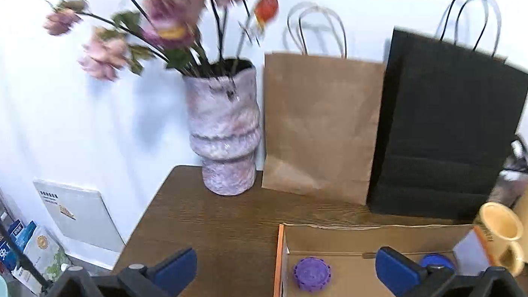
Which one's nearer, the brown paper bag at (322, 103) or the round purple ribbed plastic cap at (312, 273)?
The round purple ribbed plastic cap

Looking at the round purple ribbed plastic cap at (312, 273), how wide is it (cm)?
Roughly 5.2 cm

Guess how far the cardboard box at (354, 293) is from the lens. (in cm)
Roughly 37.7 cm

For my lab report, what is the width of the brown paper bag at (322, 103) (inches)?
Roughly 7.9 in

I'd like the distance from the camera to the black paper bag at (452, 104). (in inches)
Roughly 14.9 in

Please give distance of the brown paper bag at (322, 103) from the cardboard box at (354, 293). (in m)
Roughly 0.306 m

